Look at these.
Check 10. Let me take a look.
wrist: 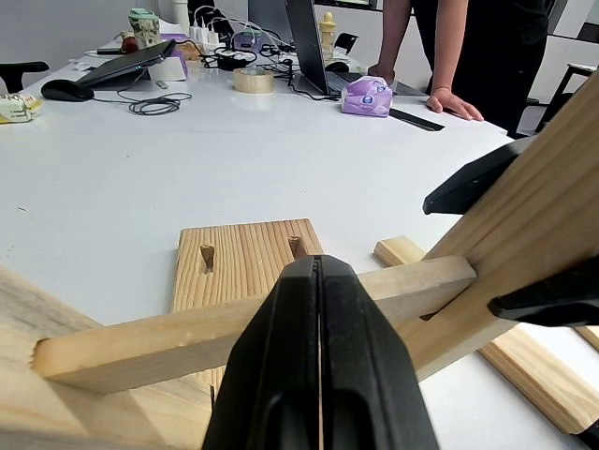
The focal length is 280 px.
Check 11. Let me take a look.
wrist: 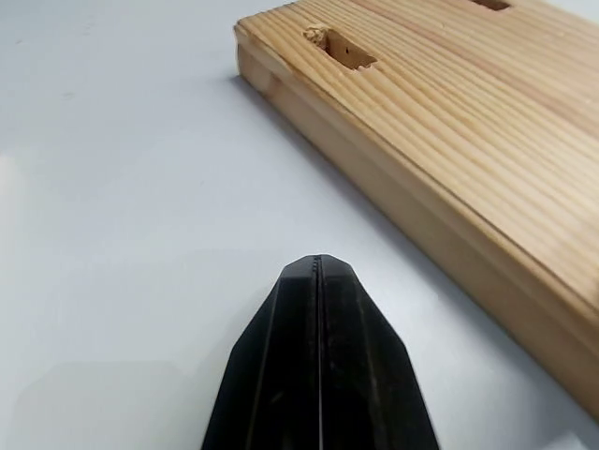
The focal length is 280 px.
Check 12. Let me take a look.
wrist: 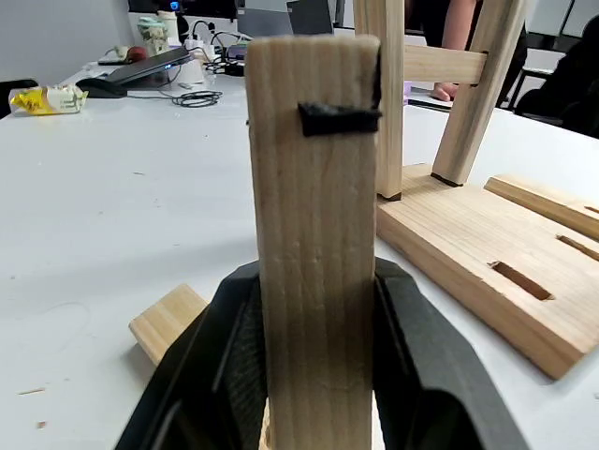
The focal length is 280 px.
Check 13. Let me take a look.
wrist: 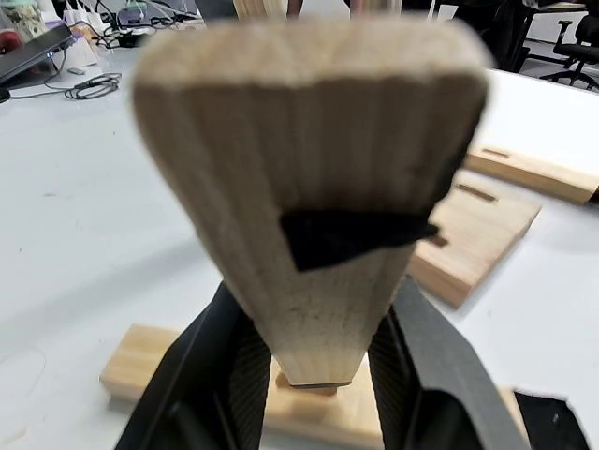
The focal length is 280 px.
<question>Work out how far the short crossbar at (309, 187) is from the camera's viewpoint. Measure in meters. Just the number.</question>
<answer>0.039</answer>
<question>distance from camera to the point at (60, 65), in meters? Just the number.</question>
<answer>0.683</answer>
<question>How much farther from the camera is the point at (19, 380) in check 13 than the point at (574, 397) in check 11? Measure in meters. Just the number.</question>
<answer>0.080</answer>
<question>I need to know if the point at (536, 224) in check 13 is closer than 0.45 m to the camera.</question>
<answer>Yes</answer>
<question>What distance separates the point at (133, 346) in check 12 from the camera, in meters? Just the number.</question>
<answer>0.150</answer>
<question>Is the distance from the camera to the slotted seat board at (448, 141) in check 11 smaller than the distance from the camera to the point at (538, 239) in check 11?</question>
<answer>No</answer>
